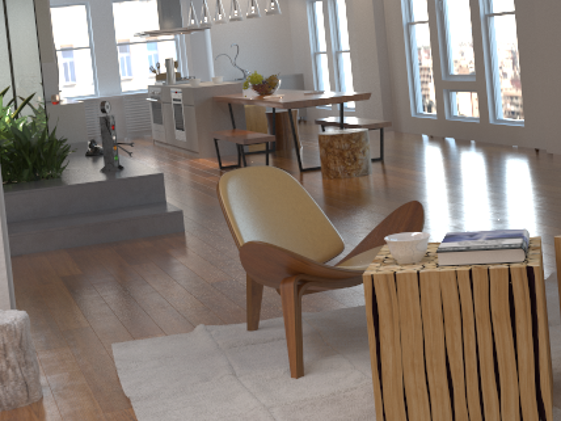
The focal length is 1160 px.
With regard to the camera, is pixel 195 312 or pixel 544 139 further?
pixel 544 139

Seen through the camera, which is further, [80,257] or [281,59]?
[281,59]

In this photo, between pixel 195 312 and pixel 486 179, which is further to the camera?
pixel 486 179

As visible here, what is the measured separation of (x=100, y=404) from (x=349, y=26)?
38.7 feet

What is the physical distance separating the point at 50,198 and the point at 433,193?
288cm

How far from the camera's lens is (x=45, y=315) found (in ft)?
19.7

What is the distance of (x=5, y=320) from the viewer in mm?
4445

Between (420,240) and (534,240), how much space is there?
461 mm

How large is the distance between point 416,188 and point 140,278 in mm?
3241

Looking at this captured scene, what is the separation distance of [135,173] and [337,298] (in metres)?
3.55

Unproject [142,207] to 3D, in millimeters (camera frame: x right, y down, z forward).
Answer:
(-1018, -23, 8596)

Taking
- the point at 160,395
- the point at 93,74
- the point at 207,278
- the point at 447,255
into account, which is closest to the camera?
the point at 447,255

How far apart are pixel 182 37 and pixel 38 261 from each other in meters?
11.0

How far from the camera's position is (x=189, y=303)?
5.96m

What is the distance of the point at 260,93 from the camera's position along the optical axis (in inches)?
497

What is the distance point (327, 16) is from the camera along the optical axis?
16.4m

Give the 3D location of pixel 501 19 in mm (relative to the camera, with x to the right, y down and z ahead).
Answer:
(2241, -1938, 11652)

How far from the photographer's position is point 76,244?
26.5 ft

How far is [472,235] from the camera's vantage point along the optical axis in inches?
154

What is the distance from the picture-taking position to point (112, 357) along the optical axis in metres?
5.06

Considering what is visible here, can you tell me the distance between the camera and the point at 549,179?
9068 millimetres

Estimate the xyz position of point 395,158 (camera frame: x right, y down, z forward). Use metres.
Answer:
(1.14, -0.53, 11.60)

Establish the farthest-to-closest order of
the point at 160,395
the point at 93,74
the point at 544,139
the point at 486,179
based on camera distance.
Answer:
the point at 93,74, the point at 544,139, the point at 486,179, the point at 160,395
